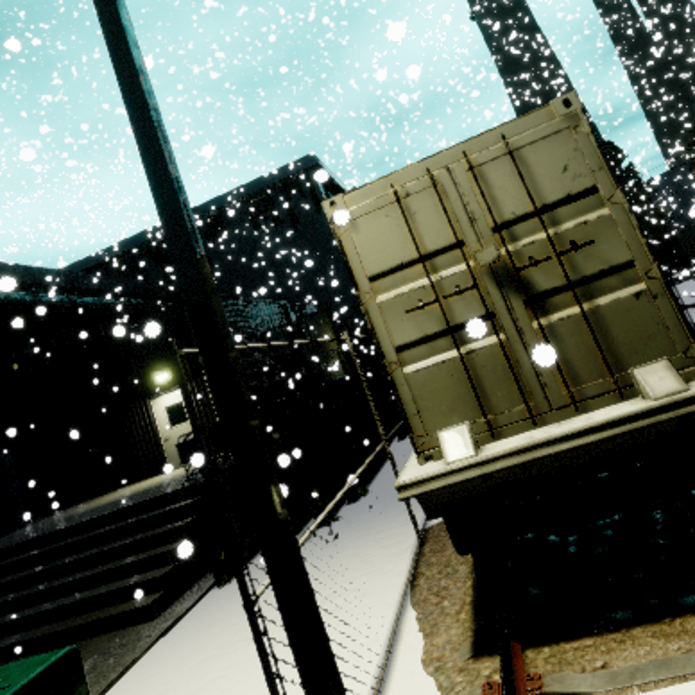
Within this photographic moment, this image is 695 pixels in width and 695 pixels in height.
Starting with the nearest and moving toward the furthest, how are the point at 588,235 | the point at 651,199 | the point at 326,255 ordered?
the point at 588,235, the point at 326,255, the point at 651,199

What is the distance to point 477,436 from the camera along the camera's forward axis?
17.7 feet

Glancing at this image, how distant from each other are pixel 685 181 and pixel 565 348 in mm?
85208

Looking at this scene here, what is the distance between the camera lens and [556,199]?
5126mm

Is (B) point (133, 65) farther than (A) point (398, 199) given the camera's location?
No

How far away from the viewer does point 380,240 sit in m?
5.51

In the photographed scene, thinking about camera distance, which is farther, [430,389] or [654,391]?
[430,389]

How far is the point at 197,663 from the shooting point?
748cm

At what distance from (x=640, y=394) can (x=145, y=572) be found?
8.96m

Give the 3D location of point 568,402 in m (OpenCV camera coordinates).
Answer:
(1.89, 0.41, 5.20)

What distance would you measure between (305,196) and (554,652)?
32.4 m

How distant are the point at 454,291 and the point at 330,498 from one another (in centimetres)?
837

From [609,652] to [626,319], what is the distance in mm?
2528

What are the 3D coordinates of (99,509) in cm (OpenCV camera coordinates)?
(-599, 375, 1421)

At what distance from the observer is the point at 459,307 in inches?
212

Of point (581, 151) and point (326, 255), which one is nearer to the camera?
point (581, 151)

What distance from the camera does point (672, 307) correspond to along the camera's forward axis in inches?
195

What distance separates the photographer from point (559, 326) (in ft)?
17.0

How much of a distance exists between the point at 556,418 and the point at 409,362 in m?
1.34

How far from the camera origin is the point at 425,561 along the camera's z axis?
8.01 metres

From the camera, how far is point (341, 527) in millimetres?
11440

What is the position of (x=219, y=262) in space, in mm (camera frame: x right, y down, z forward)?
(-8348, -5724, 36301)

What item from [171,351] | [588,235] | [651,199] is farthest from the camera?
[651,199]
